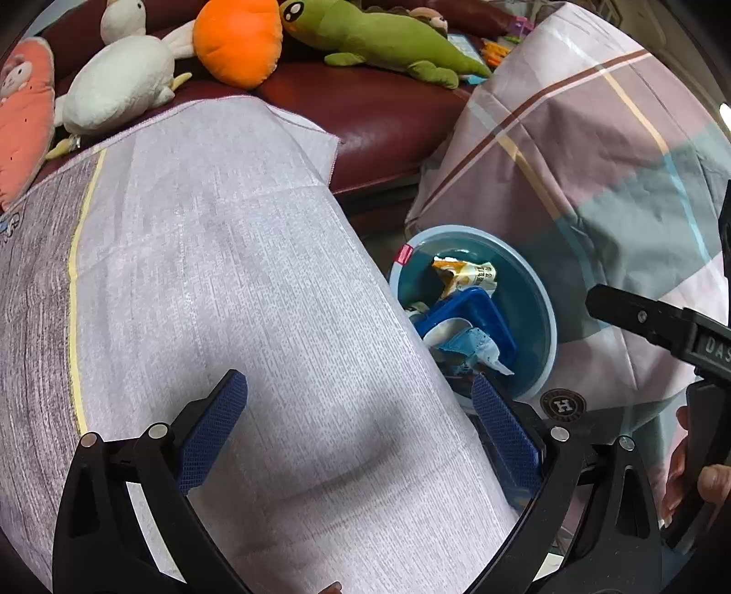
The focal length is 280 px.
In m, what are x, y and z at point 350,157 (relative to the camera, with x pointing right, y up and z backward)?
(-0.012, 0.237, -0.435)

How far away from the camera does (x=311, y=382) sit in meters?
0.17

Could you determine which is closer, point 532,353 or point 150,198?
point 150,198

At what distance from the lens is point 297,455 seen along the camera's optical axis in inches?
5.70

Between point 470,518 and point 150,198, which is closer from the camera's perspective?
point 470,518

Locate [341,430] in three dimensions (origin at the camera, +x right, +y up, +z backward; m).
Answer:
(-0.010, -0.080, -0.157)

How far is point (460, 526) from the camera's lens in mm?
134

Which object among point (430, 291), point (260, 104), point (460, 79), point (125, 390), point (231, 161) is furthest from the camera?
point (460, 79)

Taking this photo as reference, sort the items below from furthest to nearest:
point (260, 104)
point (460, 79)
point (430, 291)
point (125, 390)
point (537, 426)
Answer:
point (460, 79)
point (430, 291)
point (260, 104)
point (125, 390)
point (537, 426)

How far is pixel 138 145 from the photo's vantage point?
0.24 m

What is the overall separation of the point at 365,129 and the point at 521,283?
14.60 inches

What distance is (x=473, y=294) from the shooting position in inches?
12.38

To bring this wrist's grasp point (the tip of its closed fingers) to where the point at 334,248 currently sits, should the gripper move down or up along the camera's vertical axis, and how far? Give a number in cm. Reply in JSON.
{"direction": "up", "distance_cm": 7.2}

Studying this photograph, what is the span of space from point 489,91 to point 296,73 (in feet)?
1.62

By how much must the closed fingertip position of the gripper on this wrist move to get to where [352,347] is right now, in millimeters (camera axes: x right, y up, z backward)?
(-3, 2, -50)

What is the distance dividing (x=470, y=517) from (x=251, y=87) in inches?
32.18

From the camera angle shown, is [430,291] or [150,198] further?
[430,291]

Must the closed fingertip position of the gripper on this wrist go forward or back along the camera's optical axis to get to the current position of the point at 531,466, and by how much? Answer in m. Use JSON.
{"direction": "back", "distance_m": 0.073}

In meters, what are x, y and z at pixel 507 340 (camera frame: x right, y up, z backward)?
(0.204, -0.058, -0.341)

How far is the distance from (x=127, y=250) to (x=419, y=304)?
0.42 meters

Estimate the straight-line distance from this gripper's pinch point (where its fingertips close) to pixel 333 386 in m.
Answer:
0.05

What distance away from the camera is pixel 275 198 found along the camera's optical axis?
0.740 ft

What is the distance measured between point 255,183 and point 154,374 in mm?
181

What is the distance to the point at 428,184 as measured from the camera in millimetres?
429

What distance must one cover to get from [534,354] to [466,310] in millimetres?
112

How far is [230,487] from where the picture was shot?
0.13 meters

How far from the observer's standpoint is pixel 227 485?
4.99 inches
